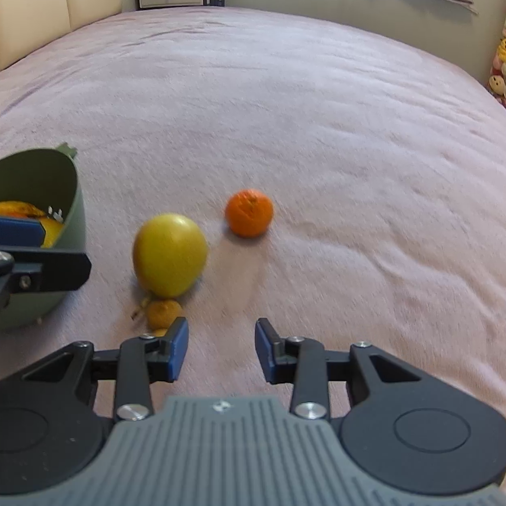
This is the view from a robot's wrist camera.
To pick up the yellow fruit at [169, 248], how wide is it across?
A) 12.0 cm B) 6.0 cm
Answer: B
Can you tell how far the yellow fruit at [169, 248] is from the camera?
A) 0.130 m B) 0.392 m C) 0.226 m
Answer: C
